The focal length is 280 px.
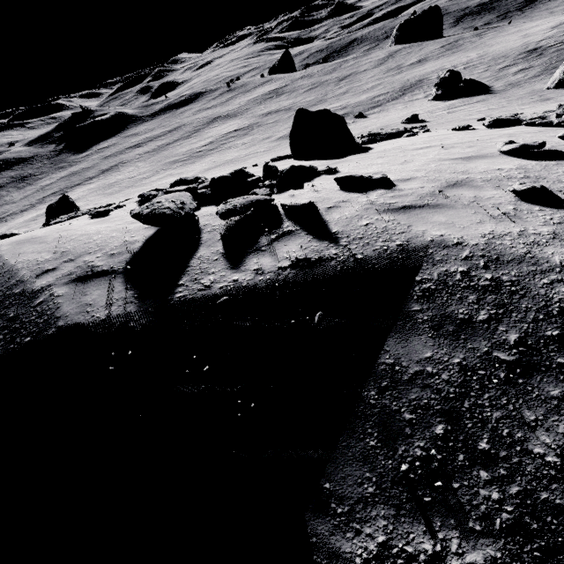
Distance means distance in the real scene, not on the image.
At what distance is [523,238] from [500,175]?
125 inches

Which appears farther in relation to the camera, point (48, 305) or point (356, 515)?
point (48, 305)

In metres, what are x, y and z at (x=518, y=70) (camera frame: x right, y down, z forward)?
(26.17, -23.34, 31.19)

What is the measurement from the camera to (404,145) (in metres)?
11.4

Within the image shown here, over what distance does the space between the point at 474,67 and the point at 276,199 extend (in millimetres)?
48537

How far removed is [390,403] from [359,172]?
22.5ft

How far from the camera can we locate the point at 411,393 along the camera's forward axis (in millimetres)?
2932

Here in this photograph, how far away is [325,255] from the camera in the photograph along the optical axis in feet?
14.2

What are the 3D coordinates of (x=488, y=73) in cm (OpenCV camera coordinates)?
(2482, -2504, 3388)

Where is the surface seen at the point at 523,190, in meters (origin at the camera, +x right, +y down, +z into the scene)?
(4.21, -1.59, 4.91)

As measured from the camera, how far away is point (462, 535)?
86.2 inches

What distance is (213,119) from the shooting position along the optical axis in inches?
2808

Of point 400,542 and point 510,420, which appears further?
point 510,420

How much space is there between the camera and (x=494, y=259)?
370cm

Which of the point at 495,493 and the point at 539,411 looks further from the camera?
the point at 539,411

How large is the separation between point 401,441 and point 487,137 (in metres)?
11.7

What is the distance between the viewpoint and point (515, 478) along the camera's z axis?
91.6 inches

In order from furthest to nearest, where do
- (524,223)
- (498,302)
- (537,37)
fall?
1. (537,37)
2. (524,223)
3. (498,302)

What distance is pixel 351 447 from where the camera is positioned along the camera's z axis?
2.76m

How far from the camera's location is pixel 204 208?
7.29 meters

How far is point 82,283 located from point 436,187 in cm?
724

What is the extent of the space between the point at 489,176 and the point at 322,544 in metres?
7.28

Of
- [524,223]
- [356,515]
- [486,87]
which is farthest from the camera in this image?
[486,87]
